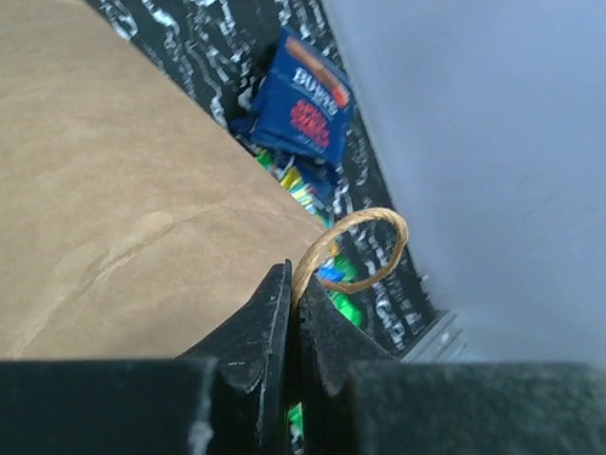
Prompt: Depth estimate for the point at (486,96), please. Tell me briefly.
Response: Around 69cm.

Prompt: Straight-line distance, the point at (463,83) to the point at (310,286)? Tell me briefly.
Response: They're about 67cm apart.

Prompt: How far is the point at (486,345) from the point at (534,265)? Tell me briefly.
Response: About 19cm apart.

